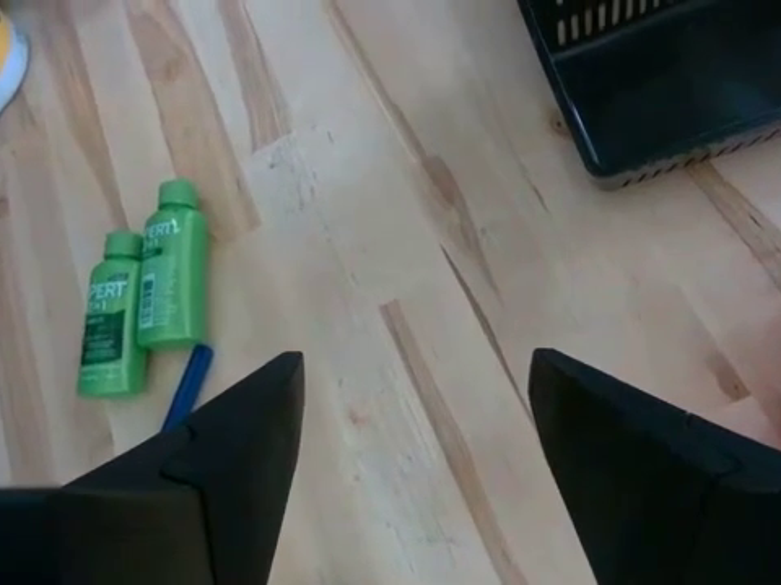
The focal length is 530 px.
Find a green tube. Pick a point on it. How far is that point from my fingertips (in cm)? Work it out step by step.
Where the fingertips would meet: at (430, 381), depth ≈ 10.9 cm
Green tube: at (111, 355), depth ≈ 29.2 cm
Forward = object depth − fingertip depth = 29.2 − 10.9 = 18.3 cm
Right of the fingertips ≈ -15.8 cm
Down from the fingertips ≈ 1.7 cm
Straight-line distance = √(forward² + right² + down²) = √(18.3² + (-15.8)² + 1.7²) = 24.2 cm
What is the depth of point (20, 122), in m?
0.407
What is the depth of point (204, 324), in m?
0.300
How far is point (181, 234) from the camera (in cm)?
30.1
